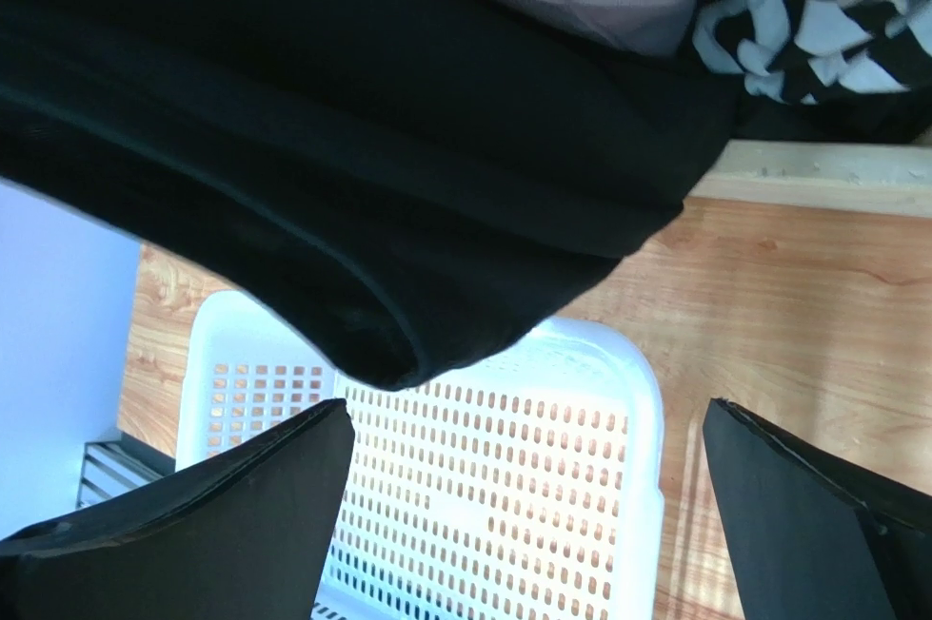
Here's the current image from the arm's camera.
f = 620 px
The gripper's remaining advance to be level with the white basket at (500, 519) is 7.8 centimetres.
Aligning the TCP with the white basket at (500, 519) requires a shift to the left.
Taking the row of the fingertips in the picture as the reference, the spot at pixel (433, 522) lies below it.
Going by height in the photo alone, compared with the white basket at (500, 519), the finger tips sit higher.
